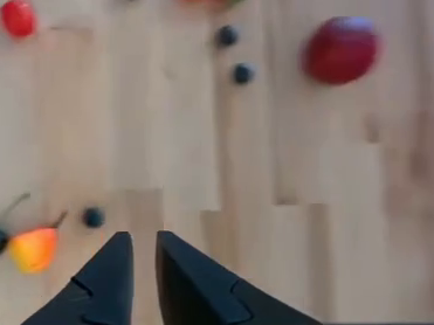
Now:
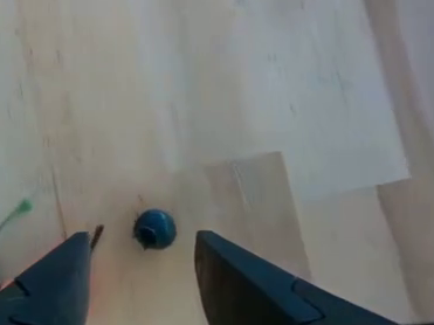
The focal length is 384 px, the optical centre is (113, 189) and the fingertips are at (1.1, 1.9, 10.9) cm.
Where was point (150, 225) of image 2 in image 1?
[92, 216]
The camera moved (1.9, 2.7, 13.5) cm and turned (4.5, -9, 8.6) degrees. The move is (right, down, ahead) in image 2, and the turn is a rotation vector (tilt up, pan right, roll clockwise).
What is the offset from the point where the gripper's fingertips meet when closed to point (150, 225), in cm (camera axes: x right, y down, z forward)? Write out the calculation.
In image 1: (92, 216)
Lens distortion: small, but the shift is too small to rely on once the turn is undone
Estimated depth ≈ 14.4 cm
Right of the camera = (x − centre x) × depth ÷ focal length = (150 − 113) × 14.4 ÷ 384 = 1.4 cm
Down from the camera = (y − centre y) × depth ÷ focal length = (225 − 189) × 14.4 ÷ 384 = 1.3 cm
From the fingertips = (right, down, depth) − fingertips = (1.4, 1.3, 14.4) − (1.1, 1.9, 10.9) = (0.3, -0.6, 3.5) cm
Between the fingers? no
